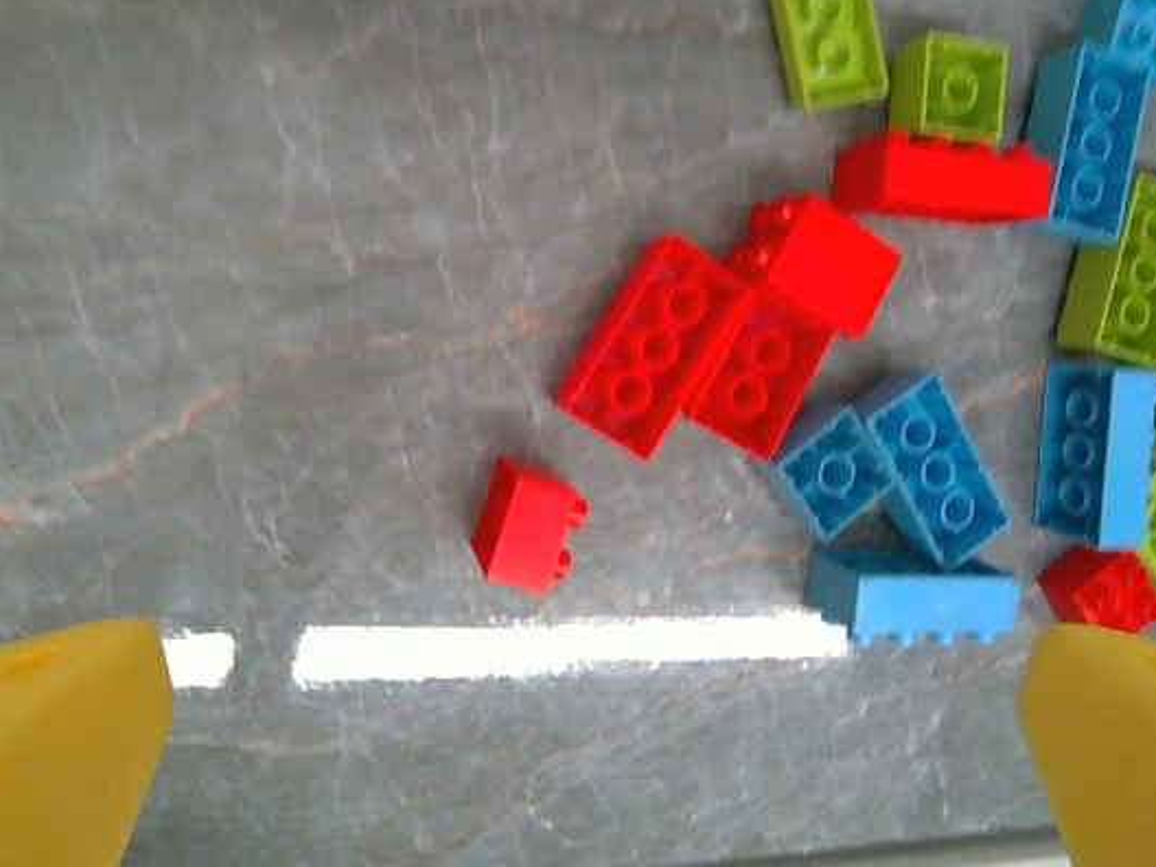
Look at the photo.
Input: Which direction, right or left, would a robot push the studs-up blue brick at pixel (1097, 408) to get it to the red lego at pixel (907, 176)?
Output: left
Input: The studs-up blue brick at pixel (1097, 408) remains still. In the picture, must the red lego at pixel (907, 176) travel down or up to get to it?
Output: down
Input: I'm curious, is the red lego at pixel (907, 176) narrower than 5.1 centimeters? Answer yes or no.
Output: yes
